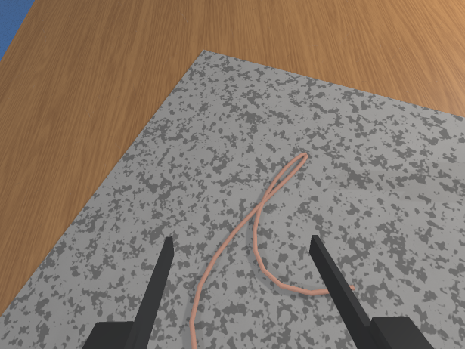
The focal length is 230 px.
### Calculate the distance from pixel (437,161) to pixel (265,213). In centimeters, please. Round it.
Somewhere around 18 cm.

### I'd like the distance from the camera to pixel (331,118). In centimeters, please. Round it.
Roughly 26 cm.

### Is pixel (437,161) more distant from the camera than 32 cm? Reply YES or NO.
NO

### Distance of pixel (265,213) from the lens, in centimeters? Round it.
Around 22 cm.

